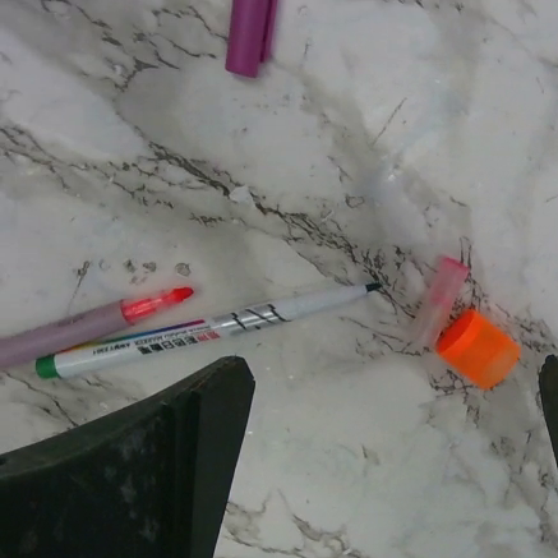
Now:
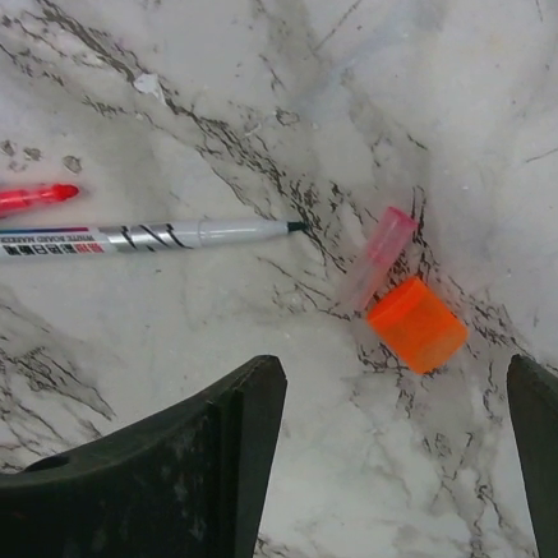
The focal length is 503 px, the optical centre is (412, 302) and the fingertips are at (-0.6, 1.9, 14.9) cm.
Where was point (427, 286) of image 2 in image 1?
[480, 315]
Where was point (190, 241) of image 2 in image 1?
[290, 315]
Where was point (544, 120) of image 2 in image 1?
[555, 168]
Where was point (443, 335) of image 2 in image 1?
[502, 353]
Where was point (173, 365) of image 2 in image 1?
[277, 422]
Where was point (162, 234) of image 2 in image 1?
[266, 313]
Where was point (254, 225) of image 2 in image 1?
[339, 292]
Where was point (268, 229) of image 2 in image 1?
[350, 293]
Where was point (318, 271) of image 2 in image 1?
[391, 319]
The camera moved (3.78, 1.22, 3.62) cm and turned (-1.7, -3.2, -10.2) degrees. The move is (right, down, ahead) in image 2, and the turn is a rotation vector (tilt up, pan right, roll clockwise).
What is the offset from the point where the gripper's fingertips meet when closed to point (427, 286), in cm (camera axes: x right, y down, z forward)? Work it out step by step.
In image 1: (480, 315)
Lens distortion: small
Corrected for the turn = (480, 315) rotated by (1.7, 3.2, 10.2) degrees = (507, 315)
Parallax in x = 507 − 427 = 80 px
Pixels from centre = 507 − 412 = 95 px
Depth = (focal length × move right − pixels from centre × move ahead) ÷ parallax = (503 × 3.78 − 95 × 3.62) ÷ 80 = (1901.34 − 343.9) ÷ 80 = 1557.44 ÷ 80 = 19.5 cm
Right of the camera = (x − centre x) × depth ÷ focal length = (427 − 412) × 19.5 ÷ 503 = 0.6 cm
Down from the camera = (y − centre y) × depth ÷ focal length = (286 − 302) × 19.5 ÷ 503 = -0.6 cm
From the fingertips = (right, down, depth) − fingertips = (0.6, -0.6, 19.5) − (-0.6, 1.9, 14.9) = (1.2, -2.5, 4.6) cm
Is that point where the fingertips would close? no
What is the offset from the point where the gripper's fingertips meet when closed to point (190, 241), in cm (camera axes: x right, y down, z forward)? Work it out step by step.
In image 1: (290, 315)
Lens distortion: small
Corrected for the turn = (290, 315) rotated by (1.7, 3.2, 10.2) degrees = (320, 281)
Parallax in x = 320 − 190 = 130 px
Pixels from centre = 320 − 412 = -92 px
Depth = (focal length × move right − pixels from centre × move ahead) ÷ parallax = (503 × 3.78 − (-92) × 3.62) ÷ 130 = (1901.34 − (-333.04)) ÷ 130 = 2234.38 ÷ 130 = 17.2 cm
Right of the camera = (x − centre x) × depth ÷ focal length = (190 − 412) × 17.2 ÷ 503 = -7.6 cm
Down from the camera = (y − centre y) × depth ÷ focal length = (241 − 302) × 17.2 ÷ 503 = -2.1 cm
From the fingertips = (right, down, depth) − fingertips = (-7.6, -2.1, 17.2) − (-0.6, 1.9, 14.9) = (-7.0, -4.0, 2.3) cm
Is that point where the fingertips would close? no
